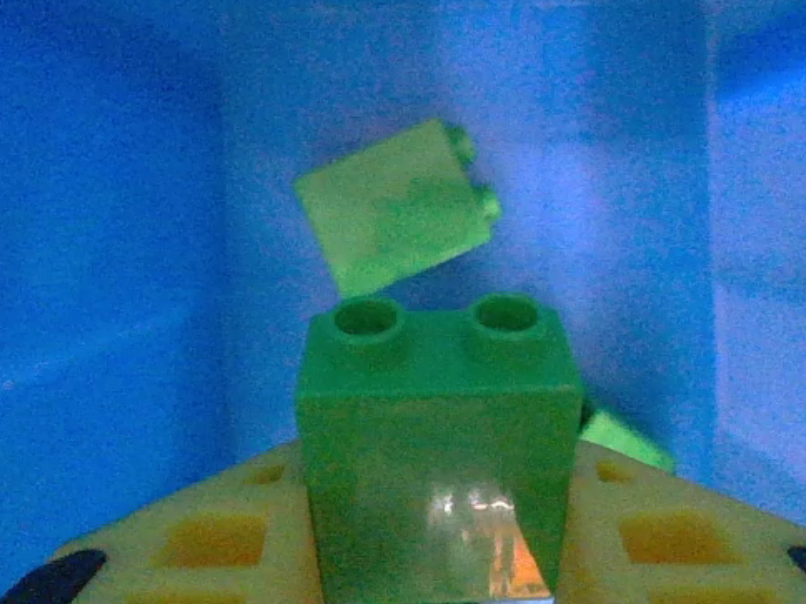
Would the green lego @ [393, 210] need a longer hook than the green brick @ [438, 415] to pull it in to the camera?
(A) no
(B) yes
B
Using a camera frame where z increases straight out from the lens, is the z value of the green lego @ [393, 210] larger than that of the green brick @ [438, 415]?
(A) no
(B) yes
B
